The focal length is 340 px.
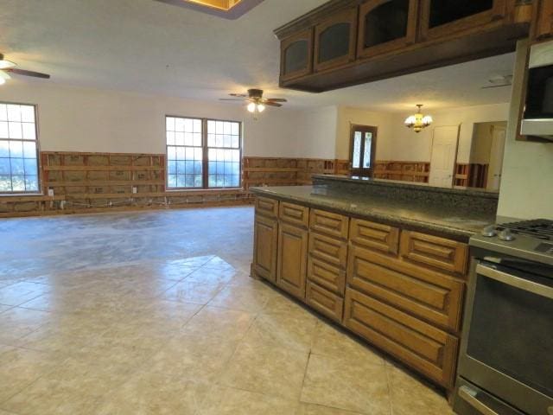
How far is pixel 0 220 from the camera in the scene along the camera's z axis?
20.2 ft

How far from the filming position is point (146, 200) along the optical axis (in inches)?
303

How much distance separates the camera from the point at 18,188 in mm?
6551

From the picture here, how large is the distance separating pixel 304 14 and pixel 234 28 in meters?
0.77

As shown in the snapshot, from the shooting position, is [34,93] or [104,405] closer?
[104,405]

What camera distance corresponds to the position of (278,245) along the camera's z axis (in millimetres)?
3098

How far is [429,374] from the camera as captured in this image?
6.24 ft

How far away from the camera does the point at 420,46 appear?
2.11 metres

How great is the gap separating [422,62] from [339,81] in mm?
887

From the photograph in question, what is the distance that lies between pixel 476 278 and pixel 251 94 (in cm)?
539

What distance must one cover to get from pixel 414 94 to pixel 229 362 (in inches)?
245

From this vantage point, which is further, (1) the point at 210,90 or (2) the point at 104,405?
(1) the point at 210,90

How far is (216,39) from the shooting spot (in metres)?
3.69

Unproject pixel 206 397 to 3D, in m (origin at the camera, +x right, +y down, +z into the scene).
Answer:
(-0.37, 1.00, 1.79)

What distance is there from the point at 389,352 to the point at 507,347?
2.44 feet

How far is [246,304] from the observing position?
9.60 feet

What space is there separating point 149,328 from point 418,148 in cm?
838

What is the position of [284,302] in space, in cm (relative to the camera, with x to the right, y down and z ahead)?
(7, 84, 302)

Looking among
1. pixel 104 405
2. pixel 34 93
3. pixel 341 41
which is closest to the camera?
pixel 104 405

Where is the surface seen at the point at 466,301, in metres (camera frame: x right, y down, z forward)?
(0.94, 0.47, 1.69)

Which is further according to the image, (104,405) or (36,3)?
(36,3)

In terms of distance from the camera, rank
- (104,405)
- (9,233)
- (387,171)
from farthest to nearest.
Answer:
(387,171) → (9,233) → (104,405)

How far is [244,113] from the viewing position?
8602 millimetres
